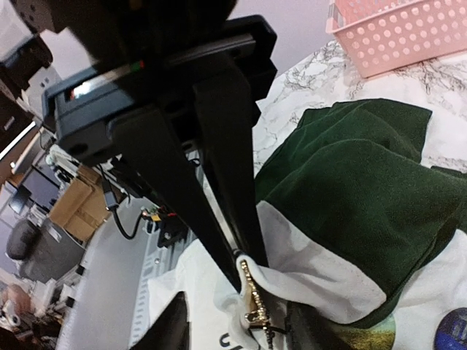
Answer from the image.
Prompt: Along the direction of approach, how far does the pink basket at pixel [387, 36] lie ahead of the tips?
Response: 20.9 centimetres.

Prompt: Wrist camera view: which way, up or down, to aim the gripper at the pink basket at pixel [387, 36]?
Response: Up.

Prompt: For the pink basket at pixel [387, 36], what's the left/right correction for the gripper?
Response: Right 18.0 centimetres.

